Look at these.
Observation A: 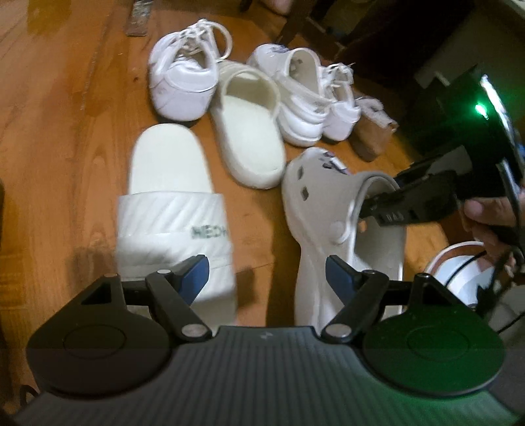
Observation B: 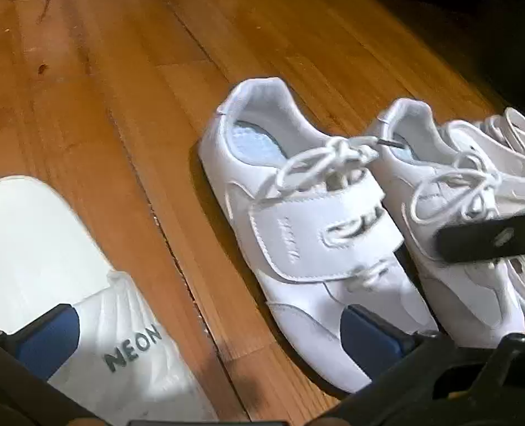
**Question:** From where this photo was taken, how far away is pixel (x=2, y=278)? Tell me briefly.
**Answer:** 8.1 inches.

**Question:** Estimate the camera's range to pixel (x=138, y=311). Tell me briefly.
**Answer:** Roughly 7.7 inches from the viewpoint.

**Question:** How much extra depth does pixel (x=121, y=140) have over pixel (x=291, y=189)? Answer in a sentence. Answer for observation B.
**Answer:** Pixel (x=121, y=140) is farther by 3.0 inches.

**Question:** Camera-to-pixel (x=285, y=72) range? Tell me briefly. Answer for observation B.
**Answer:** 18.7 inches, roughly.

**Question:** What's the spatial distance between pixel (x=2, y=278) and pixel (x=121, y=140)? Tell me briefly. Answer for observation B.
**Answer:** 6.5 inches

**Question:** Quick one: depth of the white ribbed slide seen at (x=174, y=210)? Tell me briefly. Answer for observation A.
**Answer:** Estimated at 6.6 inches.

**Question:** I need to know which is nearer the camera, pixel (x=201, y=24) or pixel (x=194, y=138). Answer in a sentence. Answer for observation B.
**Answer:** The nearer one is pixel (x=194, y=138).

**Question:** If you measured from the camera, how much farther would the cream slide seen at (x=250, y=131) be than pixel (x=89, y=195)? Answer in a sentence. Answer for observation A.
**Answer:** That's about 4.4 inches.

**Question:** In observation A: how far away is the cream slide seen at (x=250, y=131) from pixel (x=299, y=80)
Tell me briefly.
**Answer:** Somewhere around 6.8 inches.

